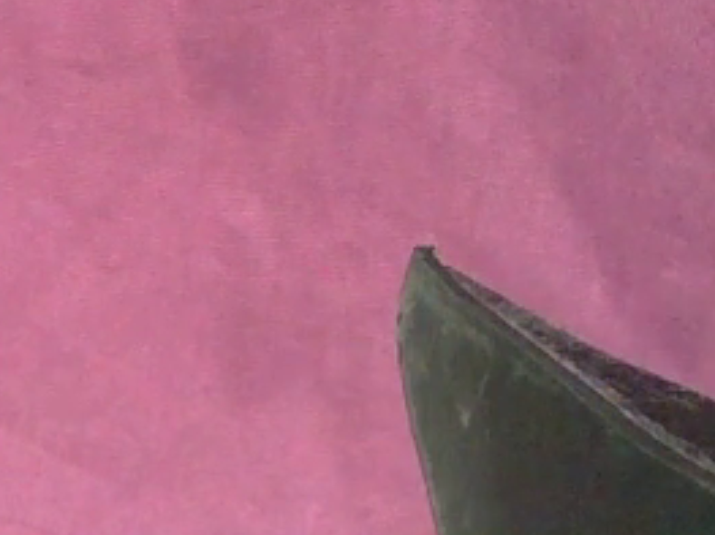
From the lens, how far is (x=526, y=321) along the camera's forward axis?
4.97 inches

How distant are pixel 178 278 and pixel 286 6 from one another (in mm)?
70

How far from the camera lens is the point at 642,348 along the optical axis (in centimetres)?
27.1

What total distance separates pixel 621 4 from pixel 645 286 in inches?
2.35

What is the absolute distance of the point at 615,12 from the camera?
24.5cm

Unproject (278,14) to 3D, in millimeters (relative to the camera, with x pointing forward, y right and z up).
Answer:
(253, -17, 54)

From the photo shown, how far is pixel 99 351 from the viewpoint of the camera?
0.289 m

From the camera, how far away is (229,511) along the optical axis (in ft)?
0.987

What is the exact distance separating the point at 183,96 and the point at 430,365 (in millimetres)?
136

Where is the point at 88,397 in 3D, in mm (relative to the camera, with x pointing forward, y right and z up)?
(295, -68, -33)

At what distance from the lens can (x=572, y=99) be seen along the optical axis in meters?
0.252

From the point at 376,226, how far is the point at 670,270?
0.060m

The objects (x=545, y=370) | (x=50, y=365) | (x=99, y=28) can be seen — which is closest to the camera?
(x=545, y=370)

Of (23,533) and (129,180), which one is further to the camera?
(23,533)

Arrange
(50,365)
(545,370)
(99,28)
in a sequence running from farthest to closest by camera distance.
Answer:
(50,365) > (99,28) > (545,370)

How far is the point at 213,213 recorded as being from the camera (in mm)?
272

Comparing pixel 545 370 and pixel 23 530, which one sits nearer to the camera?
pixel 545 370

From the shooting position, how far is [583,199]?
26.0cm

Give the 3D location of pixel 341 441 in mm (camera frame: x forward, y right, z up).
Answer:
(289, -5, -41)

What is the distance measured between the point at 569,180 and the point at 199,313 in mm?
88

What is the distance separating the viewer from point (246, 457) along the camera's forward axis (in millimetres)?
294

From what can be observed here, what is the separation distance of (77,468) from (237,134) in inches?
4.03
